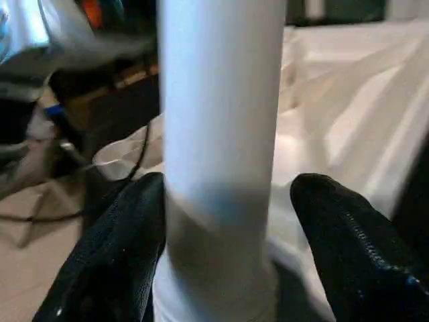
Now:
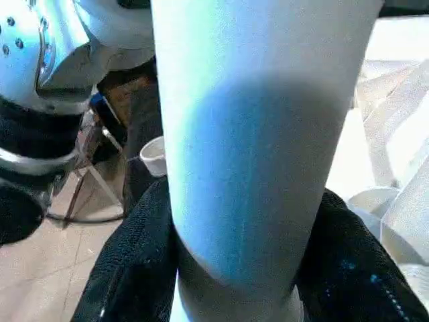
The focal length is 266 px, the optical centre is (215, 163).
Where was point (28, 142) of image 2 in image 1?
out of view
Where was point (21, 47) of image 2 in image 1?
out of view
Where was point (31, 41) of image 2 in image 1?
out of view
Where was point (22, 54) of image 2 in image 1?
out of view
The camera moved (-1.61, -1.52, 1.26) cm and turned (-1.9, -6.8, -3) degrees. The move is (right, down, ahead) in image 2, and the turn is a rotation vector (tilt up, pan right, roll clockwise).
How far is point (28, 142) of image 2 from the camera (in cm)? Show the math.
Same point in image 1: out of view, so can't triangulate
Estimated depth ≈ 20.8 cm
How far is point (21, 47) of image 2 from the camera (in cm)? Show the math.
Same point in image 1: out of view, so can't triangulate
Estimated depth ≈ 17.0 cm
